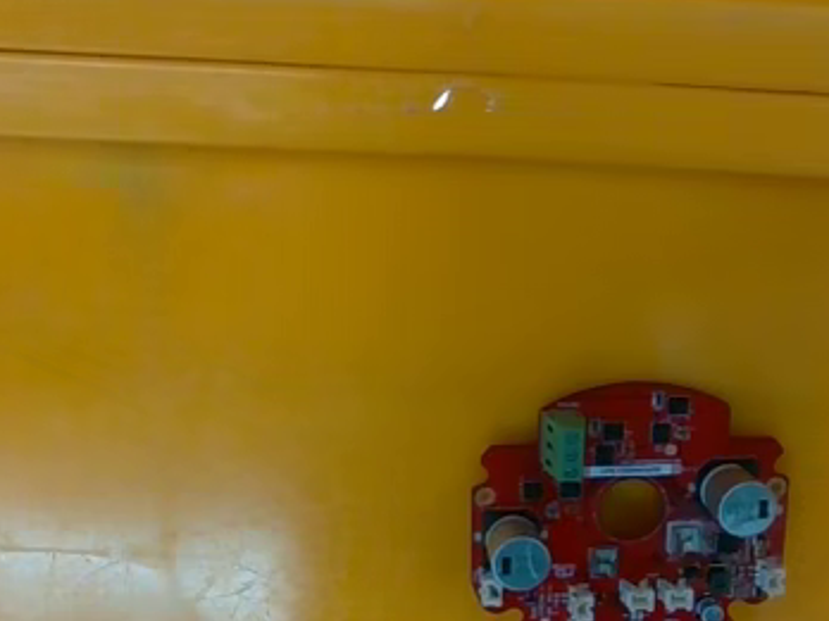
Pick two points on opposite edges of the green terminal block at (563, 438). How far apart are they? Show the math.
Physical span ≈ 2.0 cm
Edge pixels: (563, 410), (563, 481)
Apparent span = 481 − 410 = 71 px
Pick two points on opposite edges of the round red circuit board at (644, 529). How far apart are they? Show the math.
Physical span ≈ 9.0 cm
Edge pixels: (472, 529), (784, 529)
Apparent span = 784 − 472 = 312 px
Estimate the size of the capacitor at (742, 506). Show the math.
Physical span ≈ 2.1 cm
Edge pixels: (708, 472), (765, 529)
Apparent span = √((765 − 708)² + (529 − 472)²) = 81 px
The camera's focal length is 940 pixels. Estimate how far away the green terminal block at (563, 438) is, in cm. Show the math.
Distance = focal length × physical span / apparent span = 940 × 2.0 / 71 = 26.5 cm
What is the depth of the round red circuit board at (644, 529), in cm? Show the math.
Distance = focal length × physical span / apparent span = 940 × 9.0 / 312 = 27.1 cm
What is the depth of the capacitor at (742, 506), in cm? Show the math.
Distance = focal length × physical span / apparent span = 940 × 2.1 / 81 = 24.4 cm
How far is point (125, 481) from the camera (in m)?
0.27
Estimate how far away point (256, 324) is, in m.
0.25
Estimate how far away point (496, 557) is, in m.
0.25
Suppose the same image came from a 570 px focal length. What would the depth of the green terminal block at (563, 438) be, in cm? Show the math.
Distance = focal length × physical span / apparent span = 570 × 2.0 / 71 = 16.1 cm
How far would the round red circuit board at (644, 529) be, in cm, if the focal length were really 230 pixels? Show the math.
Distance = focal length × physical span / apparent span = 230 × 9.0 / 312 = 6.6 cm
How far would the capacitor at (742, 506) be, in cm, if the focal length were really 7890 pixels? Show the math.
Distance = focal length × physical span / apparent span = 7890 × 2.1 / 81 = 204.6 cm
